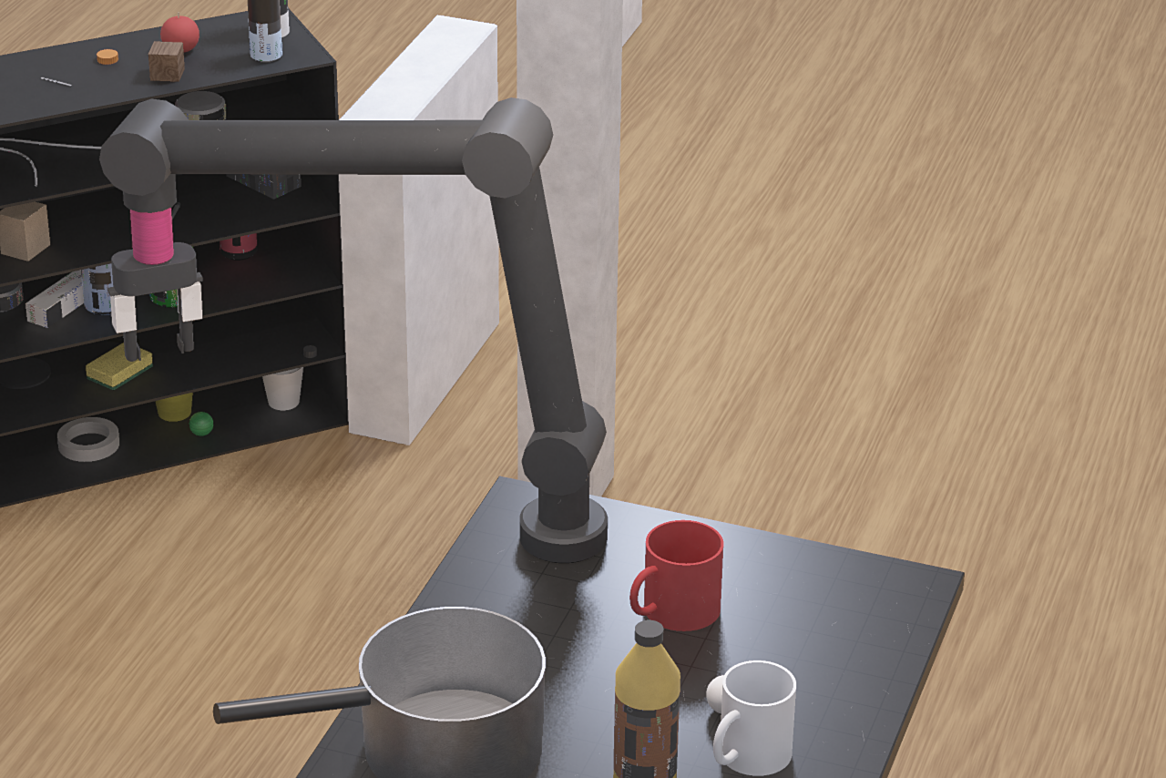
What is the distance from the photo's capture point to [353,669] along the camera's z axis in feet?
14.951

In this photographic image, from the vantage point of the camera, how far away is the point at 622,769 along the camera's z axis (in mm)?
3049

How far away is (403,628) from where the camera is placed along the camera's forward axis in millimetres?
3138

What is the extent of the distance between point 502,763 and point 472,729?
6.9 cm

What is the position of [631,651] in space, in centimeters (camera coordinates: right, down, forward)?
(5.1, 27.5, 299.3)

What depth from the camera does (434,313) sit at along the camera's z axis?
5.096 meters

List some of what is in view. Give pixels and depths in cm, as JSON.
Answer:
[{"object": "pot", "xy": [436, 684], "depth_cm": 319.7}]

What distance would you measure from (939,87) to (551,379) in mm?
3218

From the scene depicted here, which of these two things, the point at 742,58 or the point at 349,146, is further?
the point at 742,58

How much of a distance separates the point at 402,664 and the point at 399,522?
174.6 cm

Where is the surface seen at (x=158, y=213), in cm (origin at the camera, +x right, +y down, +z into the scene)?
(-49.6, -20.5, 333.7)

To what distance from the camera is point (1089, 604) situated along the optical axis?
15.496ft

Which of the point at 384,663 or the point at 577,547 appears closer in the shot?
the point at 384,663

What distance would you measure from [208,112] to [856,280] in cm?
142.3

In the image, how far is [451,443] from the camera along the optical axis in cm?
511.2

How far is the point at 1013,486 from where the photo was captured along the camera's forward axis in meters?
5.015

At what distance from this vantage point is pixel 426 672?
3.185m

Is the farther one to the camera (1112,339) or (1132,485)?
(1112,339)
